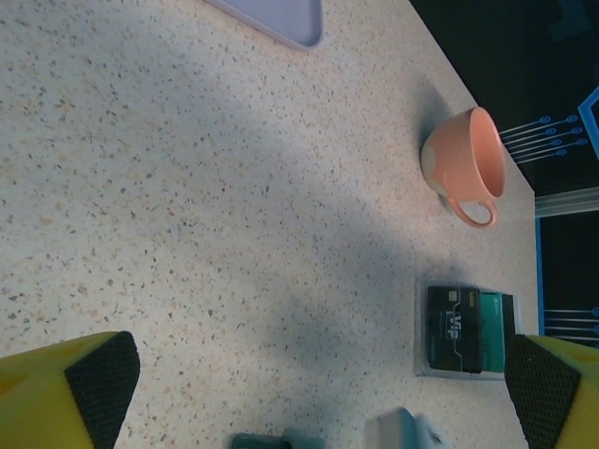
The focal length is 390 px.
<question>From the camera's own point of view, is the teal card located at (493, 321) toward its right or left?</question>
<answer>right</answer>
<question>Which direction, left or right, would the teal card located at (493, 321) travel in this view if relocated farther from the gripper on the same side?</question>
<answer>right</answer>
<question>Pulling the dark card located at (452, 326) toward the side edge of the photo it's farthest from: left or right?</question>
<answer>left</answer>
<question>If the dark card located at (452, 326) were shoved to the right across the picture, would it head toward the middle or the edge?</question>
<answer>the edge</answer>
